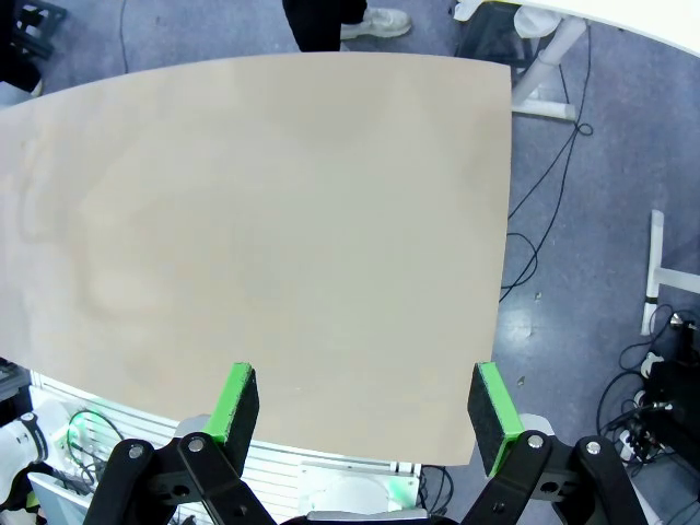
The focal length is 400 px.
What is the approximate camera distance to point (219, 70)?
1.777 ft

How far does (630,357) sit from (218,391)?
60.72 inches

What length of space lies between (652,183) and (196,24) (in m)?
2.04

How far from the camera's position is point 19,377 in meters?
1.47

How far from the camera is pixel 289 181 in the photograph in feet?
1.78

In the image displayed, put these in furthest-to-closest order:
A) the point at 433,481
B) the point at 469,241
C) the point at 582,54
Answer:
the point at 433,481 → the point at 582,54 → the point at 469,241

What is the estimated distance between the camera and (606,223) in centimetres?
128.4

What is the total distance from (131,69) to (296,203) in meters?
1.59

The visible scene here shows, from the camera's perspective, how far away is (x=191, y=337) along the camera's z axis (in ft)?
1.92

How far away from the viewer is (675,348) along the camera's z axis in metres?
1.27

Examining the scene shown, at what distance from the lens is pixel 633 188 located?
4.098 feet

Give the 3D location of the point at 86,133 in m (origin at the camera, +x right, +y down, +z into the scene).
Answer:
(-0.485, -0.252, 0.584)

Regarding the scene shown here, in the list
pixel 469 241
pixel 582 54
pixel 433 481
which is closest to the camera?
pixel 469 241

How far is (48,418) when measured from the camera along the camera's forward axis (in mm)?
747

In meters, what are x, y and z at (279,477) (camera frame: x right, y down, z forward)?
(-0.150, 0.431, 0.745)

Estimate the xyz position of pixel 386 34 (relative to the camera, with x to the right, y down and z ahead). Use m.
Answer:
(0.130, -0.875, 1.285)

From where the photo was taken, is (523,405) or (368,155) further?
(523,405)

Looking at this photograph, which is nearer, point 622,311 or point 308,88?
point 308,88

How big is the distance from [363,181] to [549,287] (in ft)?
3.62

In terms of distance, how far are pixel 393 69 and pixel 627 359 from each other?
4.871ft

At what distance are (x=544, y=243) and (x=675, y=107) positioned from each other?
916mm

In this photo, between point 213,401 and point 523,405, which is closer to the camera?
point 213,401

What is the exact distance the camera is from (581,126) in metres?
1.26
